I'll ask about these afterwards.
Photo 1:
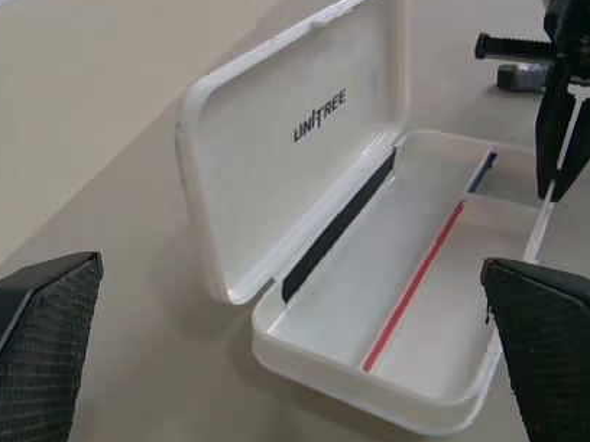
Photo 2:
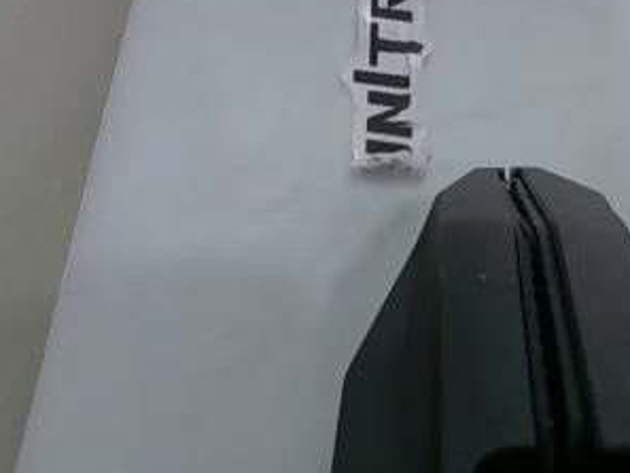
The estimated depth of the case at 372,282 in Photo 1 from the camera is 26 cm.
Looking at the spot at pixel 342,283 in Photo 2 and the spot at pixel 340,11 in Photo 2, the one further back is the spot at pixel 340,11 in Photo 2.
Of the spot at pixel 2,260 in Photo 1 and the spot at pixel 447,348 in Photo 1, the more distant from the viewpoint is the spot at pixel 2,260 in Photo 1.
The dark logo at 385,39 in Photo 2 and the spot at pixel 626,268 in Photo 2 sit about 6 cm from each other.
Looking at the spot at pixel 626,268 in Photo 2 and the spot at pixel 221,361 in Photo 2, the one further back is the spot at pixel 221,361 in Photo 2.
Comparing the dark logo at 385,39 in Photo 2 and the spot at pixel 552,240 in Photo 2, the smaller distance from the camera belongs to the spot at pixel 552,240 in Photo 2.
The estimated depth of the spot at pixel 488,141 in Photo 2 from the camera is 10 cm.
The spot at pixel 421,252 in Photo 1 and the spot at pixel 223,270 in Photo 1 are 11 cm apart.
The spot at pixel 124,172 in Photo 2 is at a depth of 12 cm.
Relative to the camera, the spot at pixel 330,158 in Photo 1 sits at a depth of 28 cm.
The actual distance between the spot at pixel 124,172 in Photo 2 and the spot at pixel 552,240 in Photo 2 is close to 6 cm.
